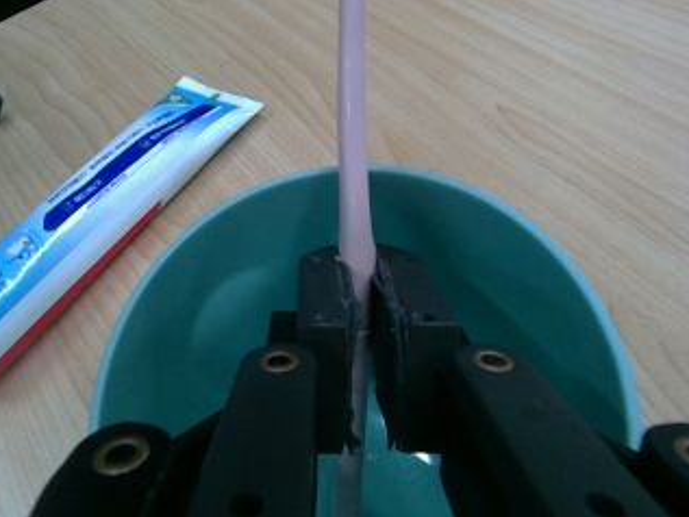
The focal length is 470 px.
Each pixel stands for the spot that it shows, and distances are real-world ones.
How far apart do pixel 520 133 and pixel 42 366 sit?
241mm

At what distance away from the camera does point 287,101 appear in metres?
0.261

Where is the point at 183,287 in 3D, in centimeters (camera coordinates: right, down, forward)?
(-3.4, 0.6, 9.9)

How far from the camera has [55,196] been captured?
0.202 meters

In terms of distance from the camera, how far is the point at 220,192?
23.2 centimetres

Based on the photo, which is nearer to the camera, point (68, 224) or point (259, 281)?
point (259, 281)

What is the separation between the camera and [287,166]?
0.776 feet

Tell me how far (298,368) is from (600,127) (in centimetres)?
22.0

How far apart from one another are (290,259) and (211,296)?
0.023 meters

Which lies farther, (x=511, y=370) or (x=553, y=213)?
(x=553, y=213)

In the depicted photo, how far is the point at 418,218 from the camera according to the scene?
9.3cm

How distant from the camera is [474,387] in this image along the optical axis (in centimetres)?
6.6

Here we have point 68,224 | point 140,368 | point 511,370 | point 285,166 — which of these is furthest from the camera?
point 285,166

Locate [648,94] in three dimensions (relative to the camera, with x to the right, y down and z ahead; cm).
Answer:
(14.8, -8.0, 23.8)

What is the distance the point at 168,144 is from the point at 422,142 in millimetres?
124

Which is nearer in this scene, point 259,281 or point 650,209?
point 259,281

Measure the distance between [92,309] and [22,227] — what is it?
0.045 meters

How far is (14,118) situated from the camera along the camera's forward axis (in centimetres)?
28.1

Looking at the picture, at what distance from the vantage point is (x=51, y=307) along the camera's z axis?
0.624ft

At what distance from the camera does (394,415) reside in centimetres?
8.0

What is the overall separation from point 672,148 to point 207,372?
8.85 inches

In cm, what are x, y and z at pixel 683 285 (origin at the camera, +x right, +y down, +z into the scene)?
(12.8, 1.0, 18.6)

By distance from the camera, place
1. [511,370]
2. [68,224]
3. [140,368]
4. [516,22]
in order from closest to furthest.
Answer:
[511,370], [140,368], [68,224], [516,22]
